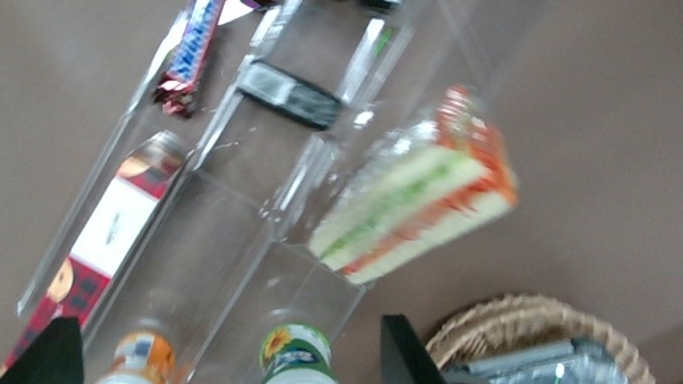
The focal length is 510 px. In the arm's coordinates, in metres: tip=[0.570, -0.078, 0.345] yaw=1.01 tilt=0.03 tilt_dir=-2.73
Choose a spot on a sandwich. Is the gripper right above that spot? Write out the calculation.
Sandwich: pixel (416, 199)
Going straight down, the gripper lands at: (269, 160)
Offset right in the image ≈ 0.086 m
Offset up in the image ≈ 0.010 m (as if seen from straight overhead; perspective puts the point's pixel below the landing spot)
Image right, in the arm's axes = (cos(yaw), sin(yaw)) = (cos(1.01), sin(1.01)) = (0.532, 0.847)
Image up, in the arm's axes = (-sin(yaw), cos(yaw)) = (-0.847, 0.532)
Move = offset right × image right + offset up × image up = 0.086 × (0.532, 0.847) + 0.010 × (-0.847, 0.532) = (0.037, 0.078) m
New position = tip + move = (0.570, -0.078) + (0.037, 0.078) = (0.607, 0.000) m
Length of the move = √(0.037² + 0.078²) = 0.086 m
Lined up (within 0.02 m)? 0.086 ≥ 0.02, so no
